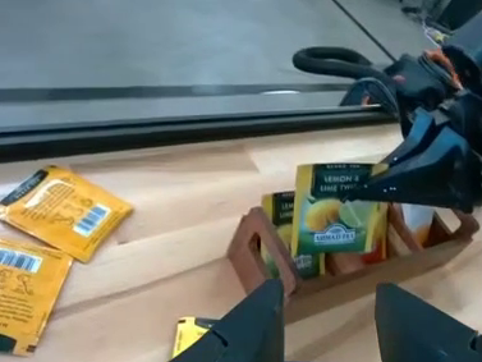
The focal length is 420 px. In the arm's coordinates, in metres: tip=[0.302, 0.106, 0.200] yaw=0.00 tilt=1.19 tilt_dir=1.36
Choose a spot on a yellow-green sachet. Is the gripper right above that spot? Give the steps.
Yellow-green sachet: at (335, 212)
Where the gripper would land: below the image
Offset right in the image ~ 0.070 m
Offset up in the image ~ 0.162 m
Image right, in the arm's axes = (cos(yaw), sin(yaw)) = (cos(0.00), sin(0.00)) = (1.000, 0.000)
Image up, in the arm's axes = (-sin(yaw), cos(yaw)) = (0.000, 1.000)
Move = offset right * image right + offset up * image up = 0.070 * (1.000, 0.000) + 0.162 * (0.000, 1.000) = (0.070, 0.162) m
New position = tip + move = (0.302, 0.106) + (0.070, 0.162) = (0.372, 0.268) m
Length of the move = sqrt(0.070**2 + 0.162**2) = 0.176 m
Lined up (within 0.02 m)? 0.176 >= 0.02, so no
